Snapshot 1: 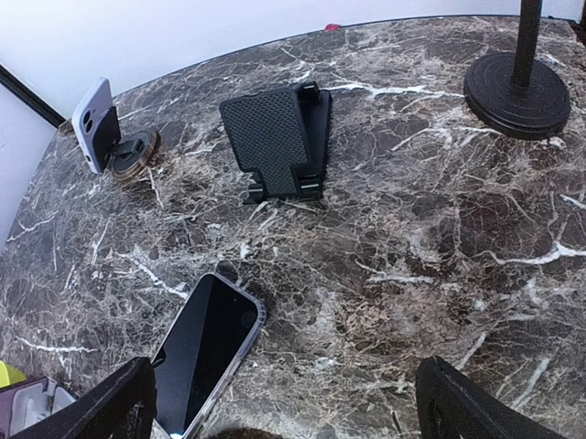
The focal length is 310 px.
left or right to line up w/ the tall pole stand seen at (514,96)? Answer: Confirmed: right.
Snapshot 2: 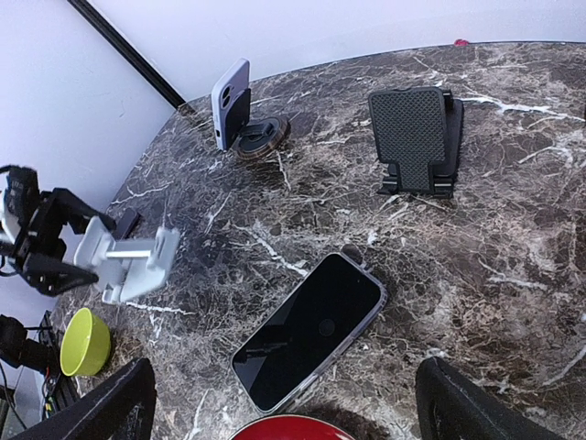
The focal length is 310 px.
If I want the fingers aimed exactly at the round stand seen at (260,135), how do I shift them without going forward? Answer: Shift 1.5 inches left and 0.2 inches up.
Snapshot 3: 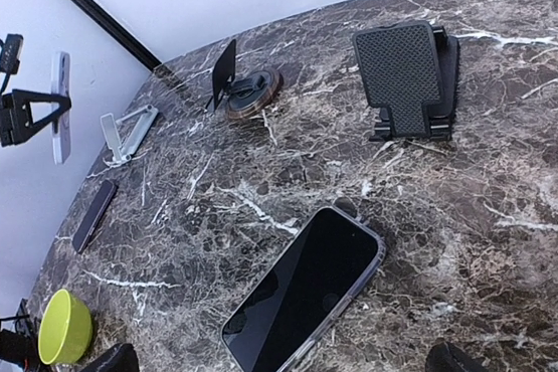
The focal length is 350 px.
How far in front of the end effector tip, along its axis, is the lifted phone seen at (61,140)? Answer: Around 12.5 inches to go.
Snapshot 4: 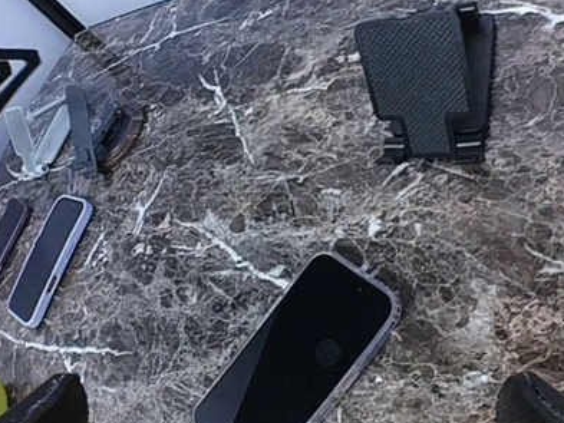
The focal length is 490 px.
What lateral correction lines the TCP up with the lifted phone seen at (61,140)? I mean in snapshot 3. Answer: Roughly 11.5 inches left.
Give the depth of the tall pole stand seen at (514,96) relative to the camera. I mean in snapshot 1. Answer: Depth: 8.6 inches.
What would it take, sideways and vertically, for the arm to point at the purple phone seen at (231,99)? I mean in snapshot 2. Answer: Shift 2.8 inches left and 2.5 inches up.
